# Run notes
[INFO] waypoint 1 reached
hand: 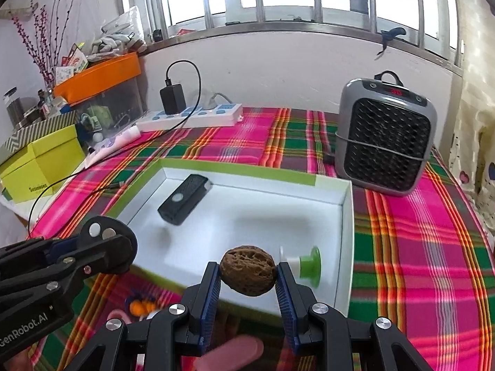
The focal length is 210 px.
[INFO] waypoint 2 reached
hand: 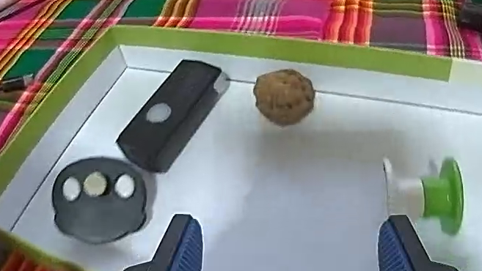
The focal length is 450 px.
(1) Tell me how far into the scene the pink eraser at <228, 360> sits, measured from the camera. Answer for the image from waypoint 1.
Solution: Roughly 11.2 cm.
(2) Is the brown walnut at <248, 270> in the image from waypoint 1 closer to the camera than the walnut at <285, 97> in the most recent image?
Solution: Yes.
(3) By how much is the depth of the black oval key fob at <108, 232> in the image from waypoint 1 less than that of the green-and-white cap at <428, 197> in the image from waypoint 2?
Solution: 3.8 cm.
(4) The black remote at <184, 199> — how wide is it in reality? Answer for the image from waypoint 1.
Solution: Roughly 3.0 cm.
